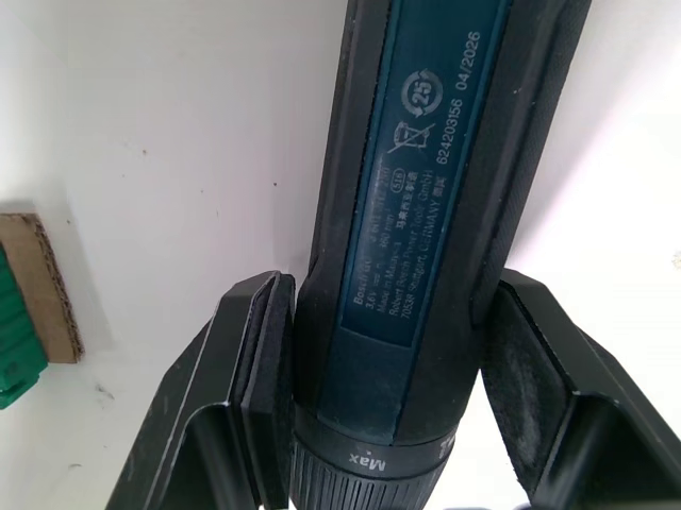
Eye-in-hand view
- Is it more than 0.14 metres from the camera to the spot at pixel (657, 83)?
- Nope
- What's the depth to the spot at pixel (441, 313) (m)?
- Depth: 0.071 metres.
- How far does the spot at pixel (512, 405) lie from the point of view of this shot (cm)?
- 7.4 centimetres from the camera.
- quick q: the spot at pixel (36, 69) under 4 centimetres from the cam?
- Nope
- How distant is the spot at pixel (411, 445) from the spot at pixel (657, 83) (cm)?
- I'd say 8.6 centimetres.
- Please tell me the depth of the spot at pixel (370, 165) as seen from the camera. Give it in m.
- Approximately 0.065 metres.
